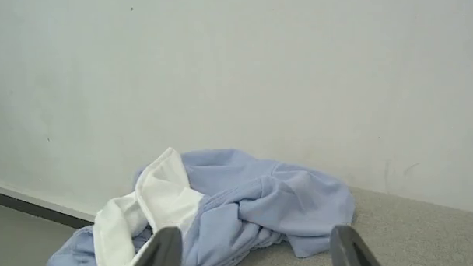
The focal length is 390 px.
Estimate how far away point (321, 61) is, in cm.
64.2
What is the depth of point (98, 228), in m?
0.35
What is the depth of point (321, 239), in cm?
37.9
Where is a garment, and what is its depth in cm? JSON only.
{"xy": [243, 202], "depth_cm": 36.9}
